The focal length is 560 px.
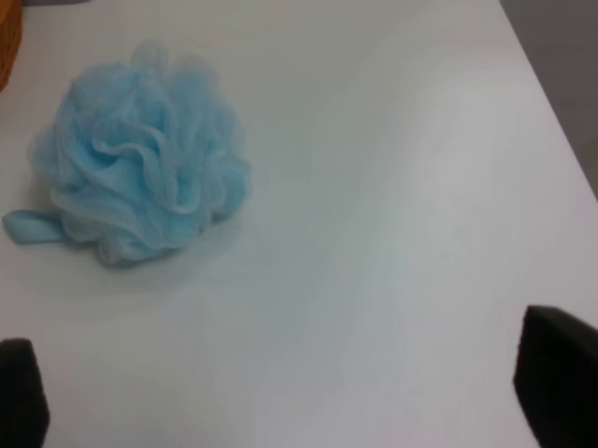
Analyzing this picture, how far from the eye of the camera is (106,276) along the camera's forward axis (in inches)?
11.59

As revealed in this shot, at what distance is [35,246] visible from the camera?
29.3 centimetres

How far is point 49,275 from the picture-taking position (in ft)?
0.956

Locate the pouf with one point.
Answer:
(141, 187)

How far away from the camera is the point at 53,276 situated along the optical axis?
0.291 metres

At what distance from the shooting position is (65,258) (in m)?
0.294
